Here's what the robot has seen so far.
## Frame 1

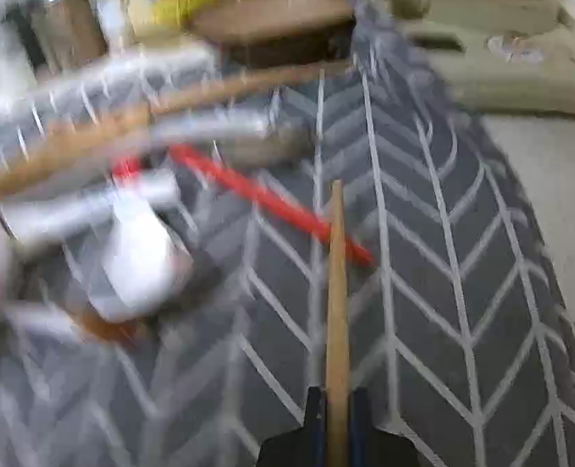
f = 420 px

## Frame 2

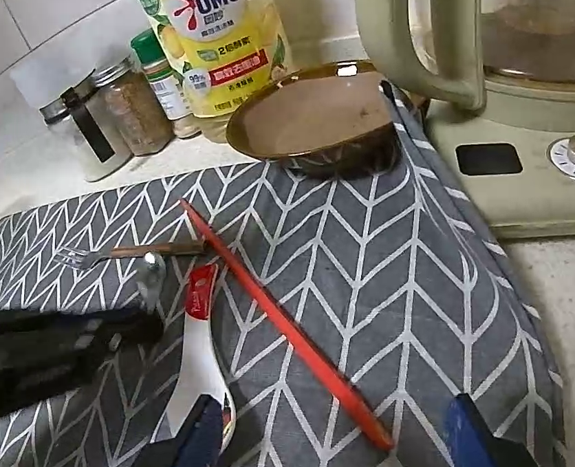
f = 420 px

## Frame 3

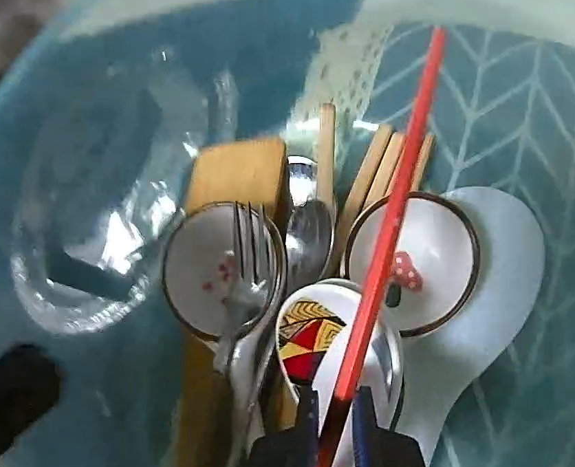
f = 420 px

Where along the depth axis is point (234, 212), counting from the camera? 6.4 inches.
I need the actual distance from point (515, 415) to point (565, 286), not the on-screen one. 2.2 inches.
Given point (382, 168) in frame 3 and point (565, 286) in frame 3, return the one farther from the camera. Point (382, 168) in frame 3.
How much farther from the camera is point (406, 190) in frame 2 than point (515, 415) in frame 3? 4.5 inches.
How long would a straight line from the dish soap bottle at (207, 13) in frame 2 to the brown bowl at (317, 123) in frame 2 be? 4.8 inches.
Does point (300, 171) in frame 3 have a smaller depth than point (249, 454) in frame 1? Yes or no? No.
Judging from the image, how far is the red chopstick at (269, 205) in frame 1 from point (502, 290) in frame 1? 4.0 inches.
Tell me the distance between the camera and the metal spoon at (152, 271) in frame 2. 10.4 inches.
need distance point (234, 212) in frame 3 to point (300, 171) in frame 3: 1.9 inches.
